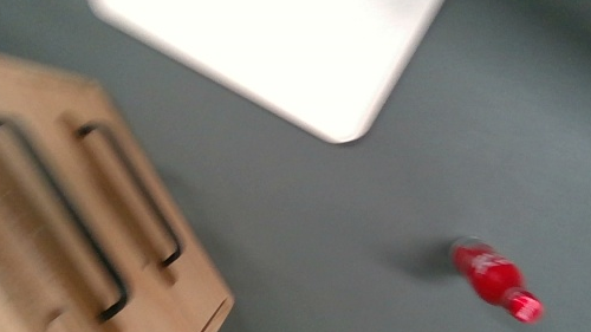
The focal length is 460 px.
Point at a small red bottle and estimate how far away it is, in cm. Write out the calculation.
Position in the image: (495, 279)
Edge pixels: (480, 297), (513, 263)
Size in the image = sqrt((513 - 480)**2 + (297 - 263)**2) = 47 px
Actual size ~ 5.2 cm
Distance = focal length * actual size / size in the image = 460 * 5.2 / 47 = 50.9 cm
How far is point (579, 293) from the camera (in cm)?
61.6
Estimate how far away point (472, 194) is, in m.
0.598
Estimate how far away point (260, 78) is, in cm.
58.0
